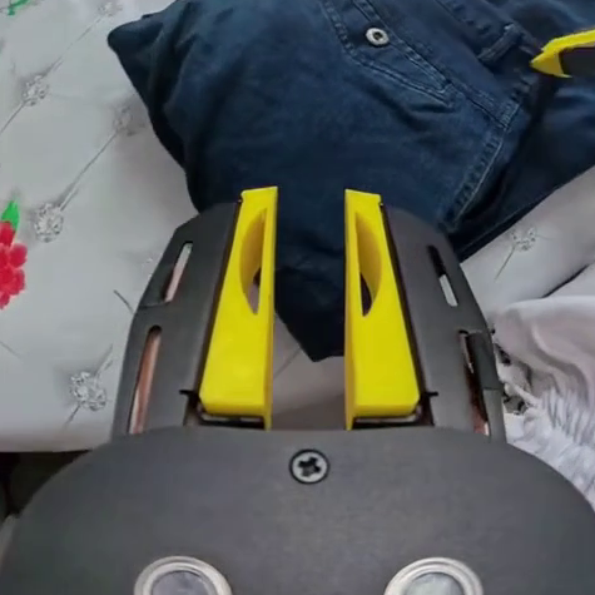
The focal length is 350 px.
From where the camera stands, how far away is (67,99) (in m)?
0.22

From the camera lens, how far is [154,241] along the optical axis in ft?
0.76

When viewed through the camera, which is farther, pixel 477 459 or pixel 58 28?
pixel 58 28

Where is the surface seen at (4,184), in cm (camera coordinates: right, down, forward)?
(-24.7, -7.3, 22.6)

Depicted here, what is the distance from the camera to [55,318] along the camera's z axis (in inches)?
9.12

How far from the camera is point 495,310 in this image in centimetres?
24.4

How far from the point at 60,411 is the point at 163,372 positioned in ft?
0.77

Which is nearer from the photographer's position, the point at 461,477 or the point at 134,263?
the point at 461,477

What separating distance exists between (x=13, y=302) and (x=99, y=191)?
0.12 meters

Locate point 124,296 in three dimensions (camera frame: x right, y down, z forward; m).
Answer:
(-0.119, 0.004, 0.232)

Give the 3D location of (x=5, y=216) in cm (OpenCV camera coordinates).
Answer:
(-24.0, -4.7, 22.8)

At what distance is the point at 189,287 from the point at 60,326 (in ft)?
0.68

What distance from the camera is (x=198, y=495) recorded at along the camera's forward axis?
0.05m

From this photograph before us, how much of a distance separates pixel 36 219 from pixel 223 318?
0.24m

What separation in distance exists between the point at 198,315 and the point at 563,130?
30.0 cm

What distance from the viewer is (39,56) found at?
0.713ft

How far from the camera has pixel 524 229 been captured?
0.779 ft

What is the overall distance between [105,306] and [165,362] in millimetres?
189

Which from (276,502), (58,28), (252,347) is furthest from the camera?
(58,28)

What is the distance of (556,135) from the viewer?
0.21 metres

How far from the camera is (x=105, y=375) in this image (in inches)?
9.20

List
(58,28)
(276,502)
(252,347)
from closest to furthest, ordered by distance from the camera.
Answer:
(276,502) < (252,347) < (58,28)

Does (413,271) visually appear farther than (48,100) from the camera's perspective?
No
